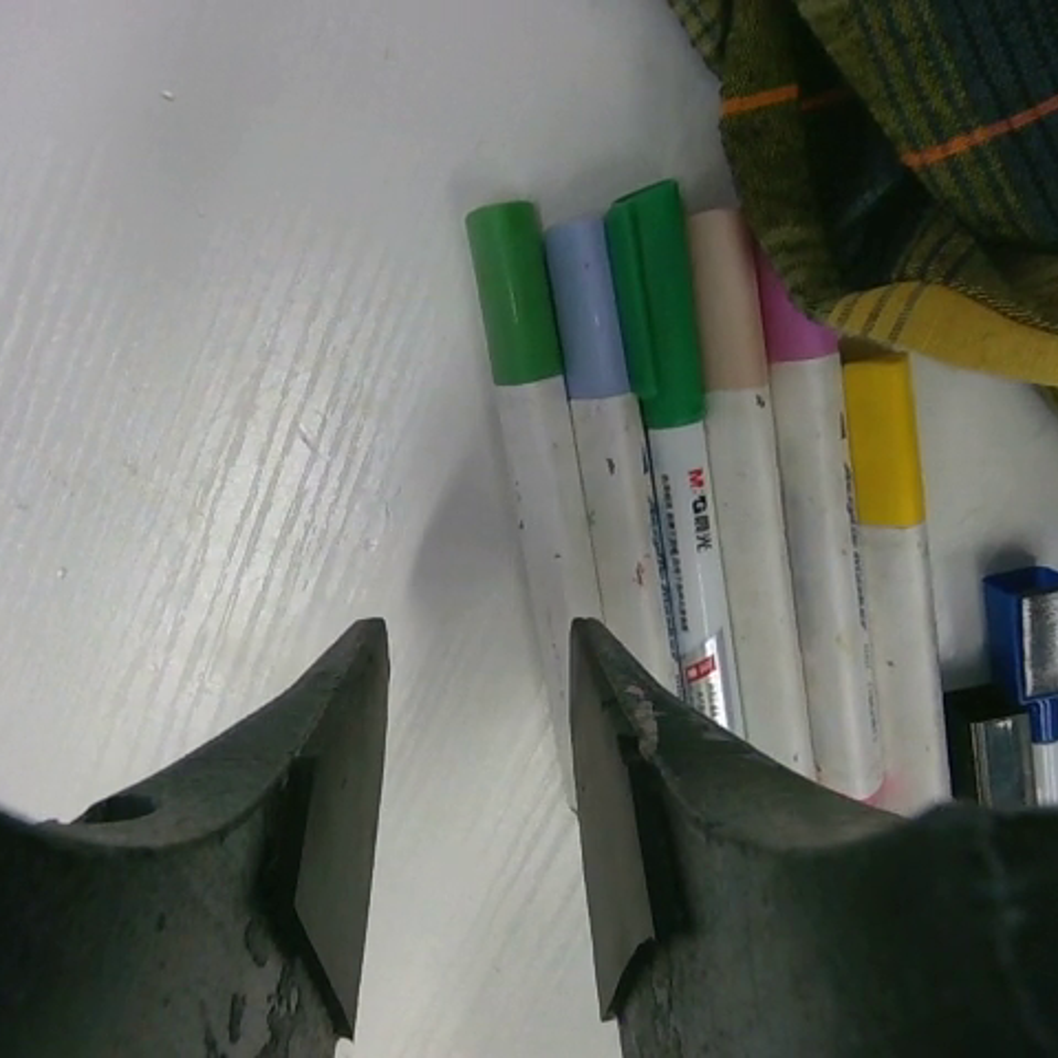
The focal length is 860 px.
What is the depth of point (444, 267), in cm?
15.4
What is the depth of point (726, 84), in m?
0.131
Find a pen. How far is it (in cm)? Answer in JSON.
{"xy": [503, 232], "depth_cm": 14.5}
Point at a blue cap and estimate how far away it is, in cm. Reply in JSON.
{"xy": [576, 252], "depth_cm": 14.5}
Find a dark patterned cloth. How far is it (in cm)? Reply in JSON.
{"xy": [957, 166], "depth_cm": 11.0}
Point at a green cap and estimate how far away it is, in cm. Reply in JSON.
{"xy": [644, 225], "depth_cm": 14.2}
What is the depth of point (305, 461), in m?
0.163
